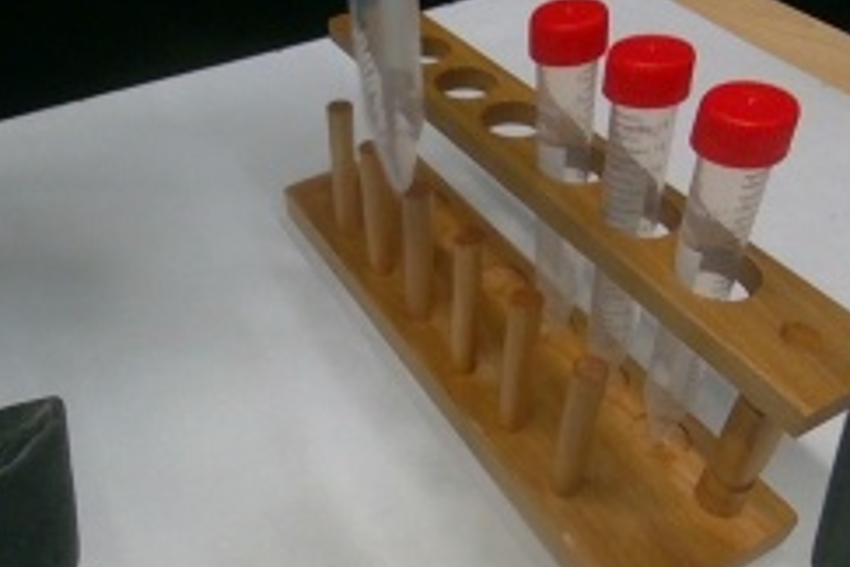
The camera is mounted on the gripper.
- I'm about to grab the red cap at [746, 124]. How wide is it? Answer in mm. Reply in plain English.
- Approximately 19 mm.
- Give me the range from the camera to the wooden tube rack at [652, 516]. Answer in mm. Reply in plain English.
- Somewhere near 233 mm.
